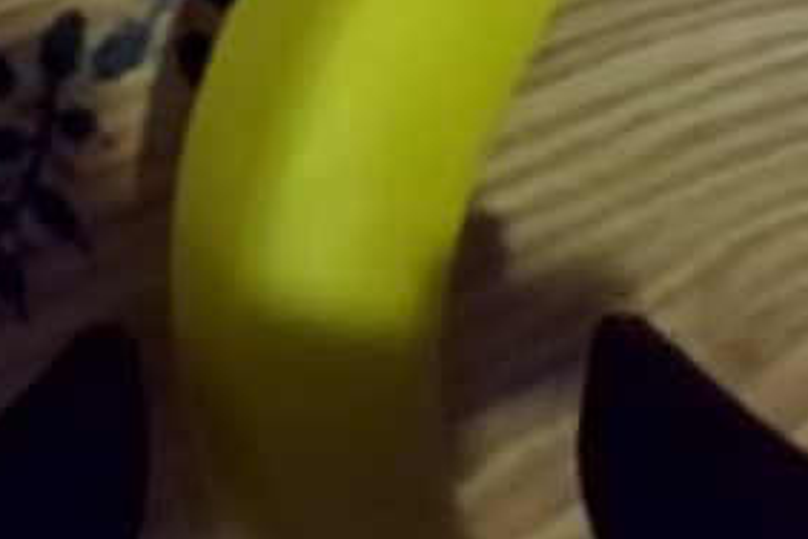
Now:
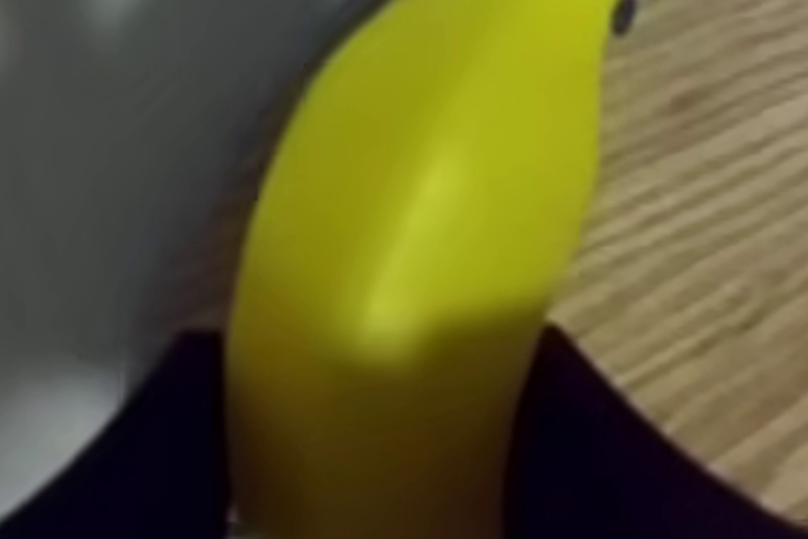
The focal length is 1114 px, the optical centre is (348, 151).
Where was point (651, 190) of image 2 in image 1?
hidden
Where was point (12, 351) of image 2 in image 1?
out of view
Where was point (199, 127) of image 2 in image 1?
out of view
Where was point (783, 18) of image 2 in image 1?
out of view
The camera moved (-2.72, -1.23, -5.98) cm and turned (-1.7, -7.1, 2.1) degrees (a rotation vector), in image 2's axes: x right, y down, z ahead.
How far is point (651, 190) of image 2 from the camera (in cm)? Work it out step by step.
Same point in image 1: hidden, so can't triangulate
Depth by eye ≈ 22.3 cm
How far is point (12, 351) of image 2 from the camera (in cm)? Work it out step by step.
Same point in image 1: out of view, so can't triangulate
Depth by eye ≈ 22.7 cm
